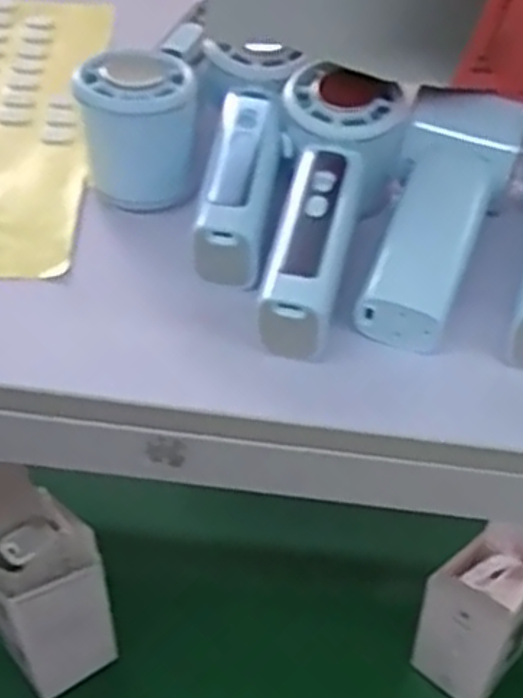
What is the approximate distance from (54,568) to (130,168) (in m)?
0.340

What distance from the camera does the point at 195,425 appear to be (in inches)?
15.77

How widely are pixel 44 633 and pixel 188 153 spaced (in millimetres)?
434

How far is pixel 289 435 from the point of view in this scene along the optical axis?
1.310 feet

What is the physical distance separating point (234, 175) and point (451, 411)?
15.1 cm

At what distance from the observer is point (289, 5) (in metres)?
0.435

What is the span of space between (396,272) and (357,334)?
0.034 metres

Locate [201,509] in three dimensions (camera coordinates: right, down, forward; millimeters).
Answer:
(-51, 141, 794)

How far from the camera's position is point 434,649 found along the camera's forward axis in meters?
0.717

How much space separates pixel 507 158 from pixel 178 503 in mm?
452

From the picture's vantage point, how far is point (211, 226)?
1.373 ft

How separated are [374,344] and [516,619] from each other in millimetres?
338

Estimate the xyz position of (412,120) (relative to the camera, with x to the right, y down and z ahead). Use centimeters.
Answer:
(7.5, -11.1, 45.5)

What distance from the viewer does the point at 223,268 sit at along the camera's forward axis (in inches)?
16.92

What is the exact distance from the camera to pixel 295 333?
15.52 inches

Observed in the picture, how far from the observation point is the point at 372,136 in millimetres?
443

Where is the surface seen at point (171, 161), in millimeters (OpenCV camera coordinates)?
(-43, -92, 471)

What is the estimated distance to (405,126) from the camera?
45.3 cm
